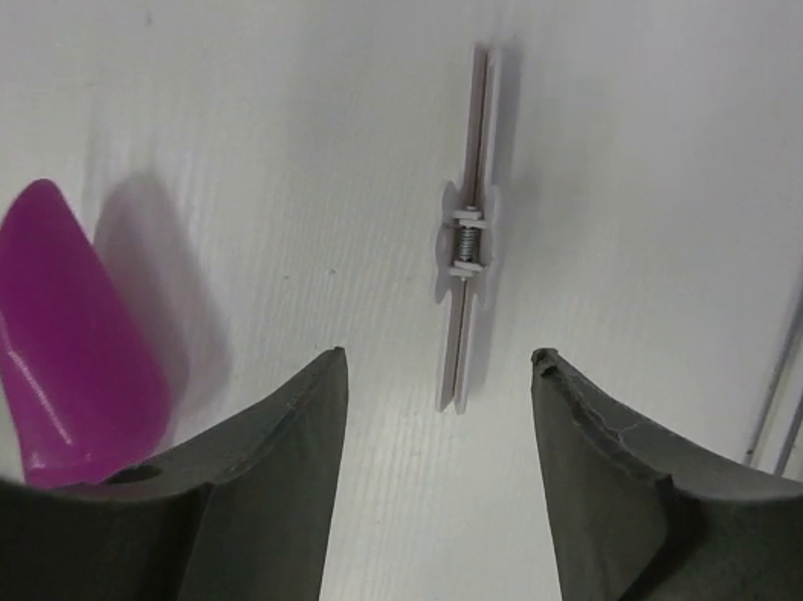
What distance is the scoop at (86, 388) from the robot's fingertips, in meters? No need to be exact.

The scoop is 0.14 m away.

